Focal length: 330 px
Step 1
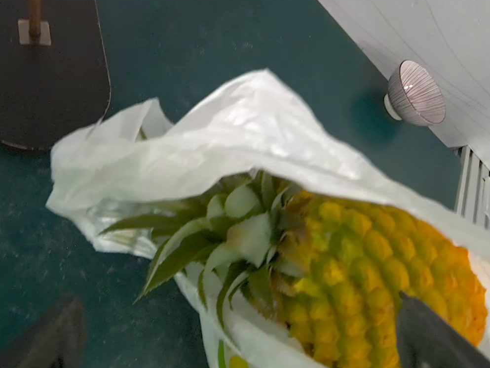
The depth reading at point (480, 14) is 509 millimeters.
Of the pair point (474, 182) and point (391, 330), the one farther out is point (474, 182).
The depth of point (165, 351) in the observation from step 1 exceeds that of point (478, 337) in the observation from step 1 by 122 millimeters.
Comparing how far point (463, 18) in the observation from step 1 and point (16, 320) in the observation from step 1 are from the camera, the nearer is point (16, 320) in the observation from step 1.
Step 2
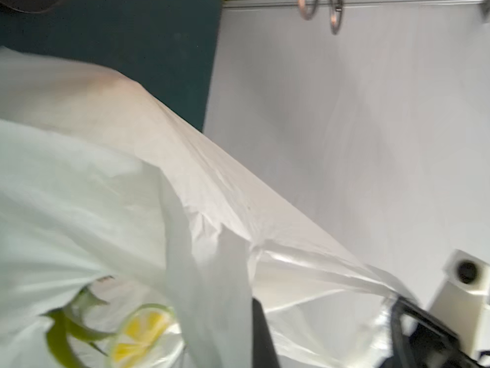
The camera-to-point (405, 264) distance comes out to 676 millimeters.
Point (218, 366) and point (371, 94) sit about 701 millimeters from each other.
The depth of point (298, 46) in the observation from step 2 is 733 millimeters.
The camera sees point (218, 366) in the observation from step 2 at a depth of 74 millimeters.
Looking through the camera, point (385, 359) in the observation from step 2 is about 320 millimeters away.
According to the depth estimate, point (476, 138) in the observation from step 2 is 625 millimeters from the camera.
